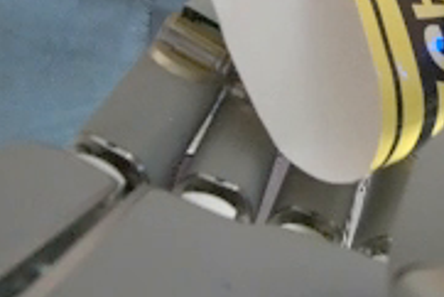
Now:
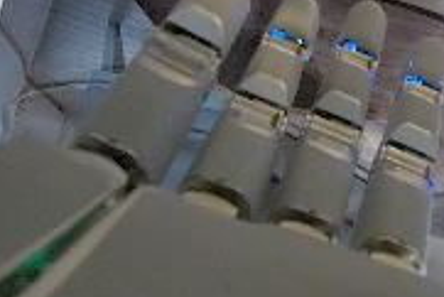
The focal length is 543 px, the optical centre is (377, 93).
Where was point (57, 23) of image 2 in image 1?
out of view
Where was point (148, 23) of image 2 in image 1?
out of view
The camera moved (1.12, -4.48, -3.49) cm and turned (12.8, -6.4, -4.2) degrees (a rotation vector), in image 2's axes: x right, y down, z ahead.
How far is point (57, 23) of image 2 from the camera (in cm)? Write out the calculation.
Match in image 1: out of view, so can't triangulate
Depth by eye ≈ 66.1 cm
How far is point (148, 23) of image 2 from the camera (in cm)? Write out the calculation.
Match in image 1: out of view, so can't triangulate
Depth by eye ≈ 65.1 cm
